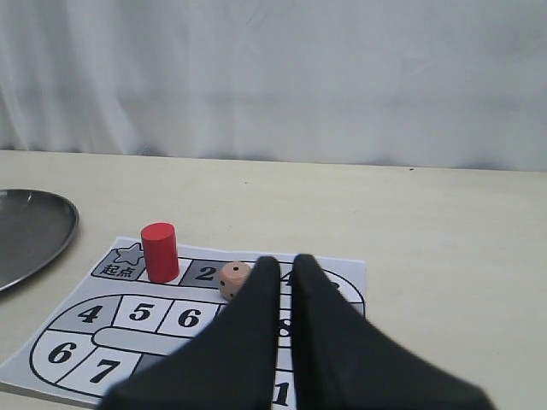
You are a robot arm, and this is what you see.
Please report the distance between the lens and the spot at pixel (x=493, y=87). 644 mm
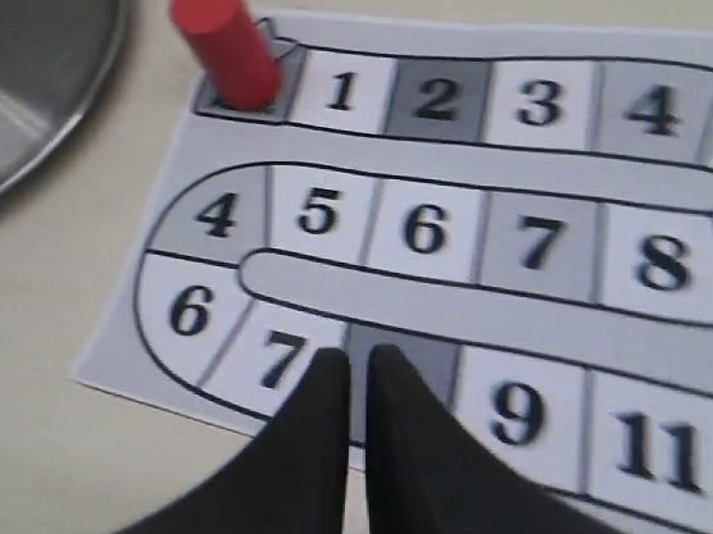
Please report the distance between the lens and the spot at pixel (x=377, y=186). 285 mm
